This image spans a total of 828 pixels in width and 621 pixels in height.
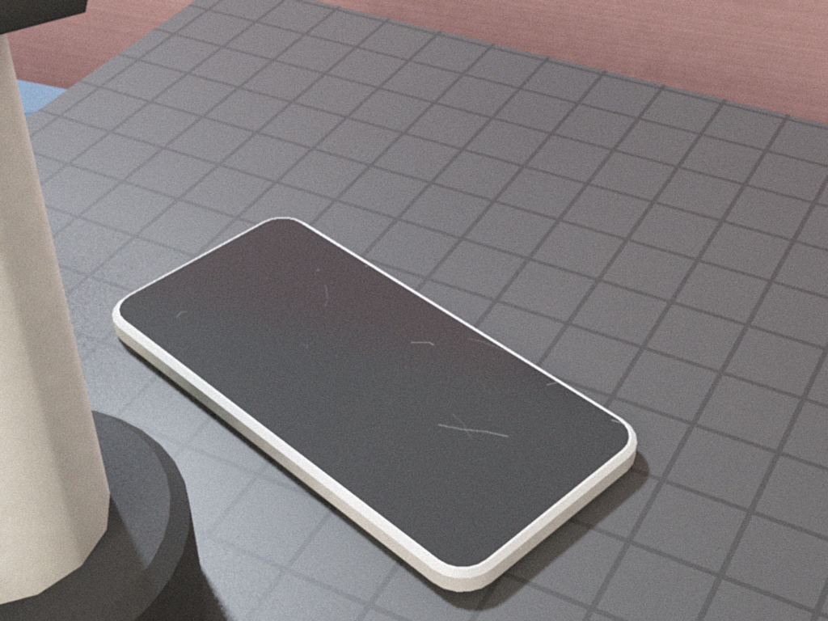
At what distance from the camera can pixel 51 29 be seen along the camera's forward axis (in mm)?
846

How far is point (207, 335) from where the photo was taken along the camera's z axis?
398 millimetres

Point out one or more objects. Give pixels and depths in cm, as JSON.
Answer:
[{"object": "phone", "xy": [379, 399], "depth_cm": 37.6}]

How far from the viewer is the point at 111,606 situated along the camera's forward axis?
289mm

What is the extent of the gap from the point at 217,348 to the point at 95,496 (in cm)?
10.1

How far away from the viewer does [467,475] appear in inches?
13.90

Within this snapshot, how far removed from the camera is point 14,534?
27.9cm

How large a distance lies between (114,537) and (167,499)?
15 millimetres

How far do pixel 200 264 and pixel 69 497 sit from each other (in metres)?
0.148

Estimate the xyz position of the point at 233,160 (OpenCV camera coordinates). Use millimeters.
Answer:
(-64, -53, 485)

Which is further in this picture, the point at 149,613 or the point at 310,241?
the point at 310,241

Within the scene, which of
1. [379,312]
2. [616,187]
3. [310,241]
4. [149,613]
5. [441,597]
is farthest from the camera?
[616,187]

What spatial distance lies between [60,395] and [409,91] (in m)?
0.275

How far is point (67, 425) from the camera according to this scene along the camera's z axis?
27.9 centimetres

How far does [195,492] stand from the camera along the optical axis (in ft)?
1.184

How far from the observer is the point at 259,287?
0.415 m

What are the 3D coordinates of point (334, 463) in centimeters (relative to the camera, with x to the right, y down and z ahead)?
(-2.1, 4.0, 35.7)

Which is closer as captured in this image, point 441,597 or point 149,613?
point 149,613
